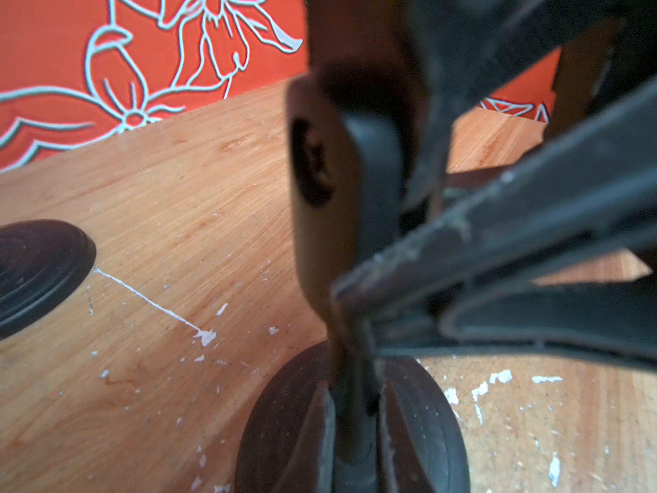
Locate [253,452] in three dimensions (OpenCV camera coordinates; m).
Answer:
(-0.036, 0.095, 0.144)

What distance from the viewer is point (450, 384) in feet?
0.545

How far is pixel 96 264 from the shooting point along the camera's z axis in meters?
0.249

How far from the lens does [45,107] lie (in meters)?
0.388

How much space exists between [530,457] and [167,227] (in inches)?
12.51

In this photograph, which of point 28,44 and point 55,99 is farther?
point 55,99

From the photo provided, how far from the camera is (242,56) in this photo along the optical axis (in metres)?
0.556

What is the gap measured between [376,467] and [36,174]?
0.467 m

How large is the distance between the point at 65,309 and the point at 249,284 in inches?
5.07

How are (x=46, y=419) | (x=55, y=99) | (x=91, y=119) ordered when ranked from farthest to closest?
(x=91, y=119) → (x=55, y=99) → (x=46, y=419)

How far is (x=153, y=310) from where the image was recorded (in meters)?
0.216

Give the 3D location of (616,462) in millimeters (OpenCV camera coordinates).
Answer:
(151, 106, 133)

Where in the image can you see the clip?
[322,178]

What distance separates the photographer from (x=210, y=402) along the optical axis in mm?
170

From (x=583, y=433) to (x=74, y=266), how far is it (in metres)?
0.360

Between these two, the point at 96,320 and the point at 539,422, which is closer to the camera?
the point at 539,422

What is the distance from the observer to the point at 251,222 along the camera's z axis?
0.279m

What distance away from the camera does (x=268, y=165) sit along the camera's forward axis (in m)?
0.353

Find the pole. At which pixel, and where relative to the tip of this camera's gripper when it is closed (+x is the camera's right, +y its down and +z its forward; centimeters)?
(355, 427), offset (-0.2, -0.2, -2.0)
